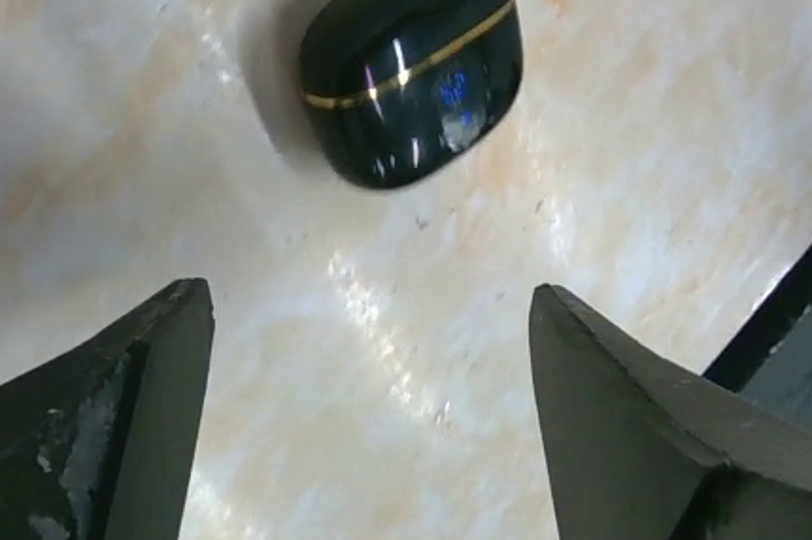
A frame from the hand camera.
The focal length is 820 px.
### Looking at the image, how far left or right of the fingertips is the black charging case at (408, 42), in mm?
Right: 8 mm.

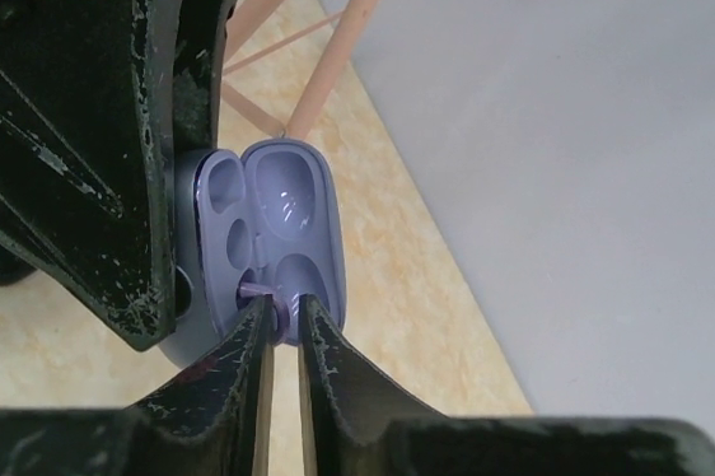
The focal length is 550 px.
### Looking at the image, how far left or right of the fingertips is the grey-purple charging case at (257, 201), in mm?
Left: 8 mm.

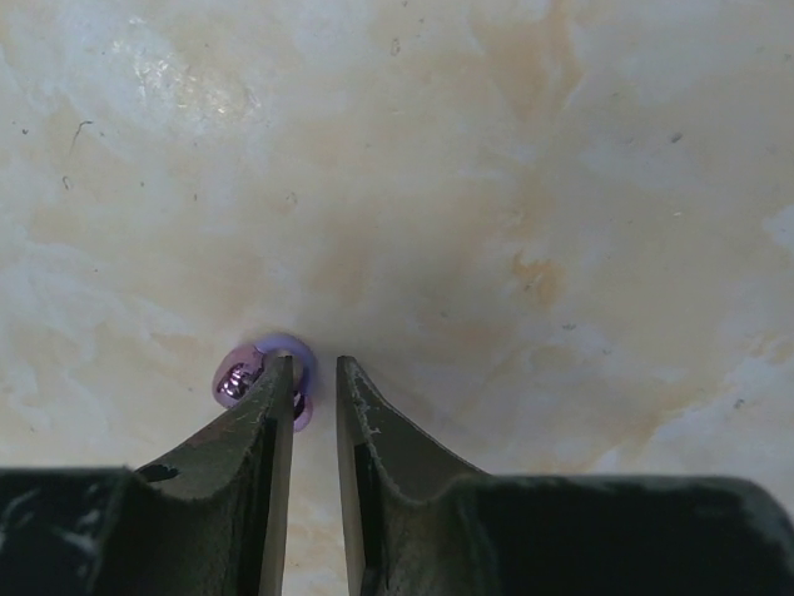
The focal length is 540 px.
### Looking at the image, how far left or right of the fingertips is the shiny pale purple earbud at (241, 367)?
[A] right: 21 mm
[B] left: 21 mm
[B]

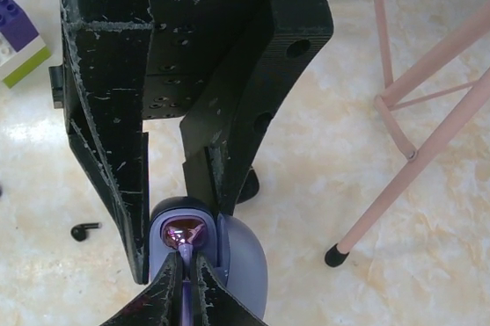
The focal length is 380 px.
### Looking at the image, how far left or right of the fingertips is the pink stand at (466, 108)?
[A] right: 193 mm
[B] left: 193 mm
[A]

